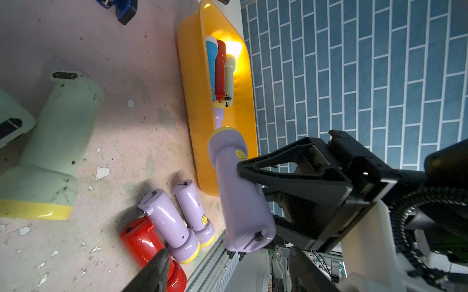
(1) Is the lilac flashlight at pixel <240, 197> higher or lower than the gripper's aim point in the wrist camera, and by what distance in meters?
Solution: 0.008 meters up in the wrist view.
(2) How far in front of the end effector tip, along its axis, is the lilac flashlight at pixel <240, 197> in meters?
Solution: 0.033 meters ahead.
